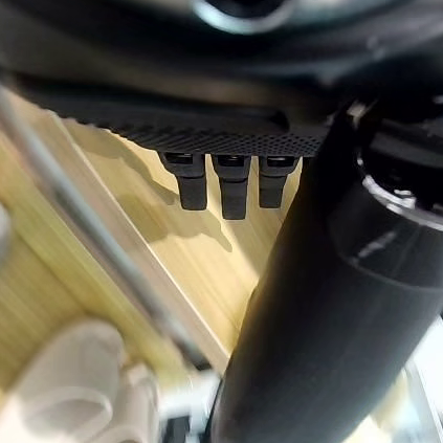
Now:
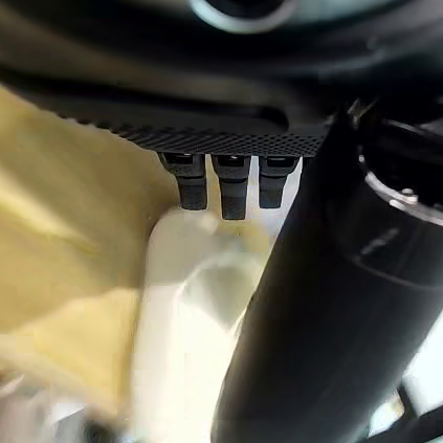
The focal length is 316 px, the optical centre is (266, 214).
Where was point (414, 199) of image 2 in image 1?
on the gripper
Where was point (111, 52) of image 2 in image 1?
on the gripper
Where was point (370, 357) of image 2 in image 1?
on the gripper
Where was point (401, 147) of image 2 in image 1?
on the gripper
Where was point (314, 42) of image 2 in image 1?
on the gripper
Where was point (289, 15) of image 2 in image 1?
on the gripper
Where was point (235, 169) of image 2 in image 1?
on the gripper
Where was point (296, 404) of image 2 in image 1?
on the gripper
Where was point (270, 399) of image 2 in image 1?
on the gripper
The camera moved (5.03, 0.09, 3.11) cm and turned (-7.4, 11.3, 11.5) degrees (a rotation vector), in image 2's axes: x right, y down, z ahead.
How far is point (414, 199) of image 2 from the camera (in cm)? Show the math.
Same point in image 1: it moves with the camera, so can't triangulate
Estimated depth ≈ 5.1 cm
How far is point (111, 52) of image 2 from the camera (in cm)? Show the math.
Same point in image 1: it moves with the camera, so can't triangulate
Estimated depth ≈ 4.6 cm
